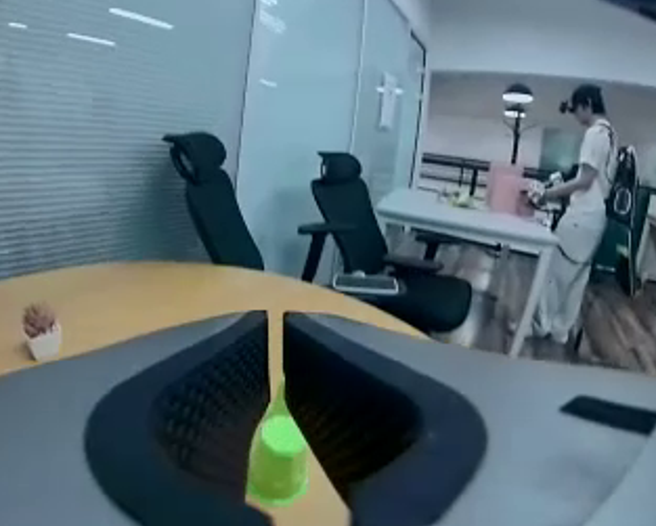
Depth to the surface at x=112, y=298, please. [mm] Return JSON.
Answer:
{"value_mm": 595}
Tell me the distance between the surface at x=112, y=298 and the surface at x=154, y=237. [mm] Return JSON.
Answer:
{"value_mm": 538}
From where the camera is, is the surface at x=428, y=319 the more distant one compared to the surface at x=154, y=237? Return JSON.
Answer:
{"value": true}
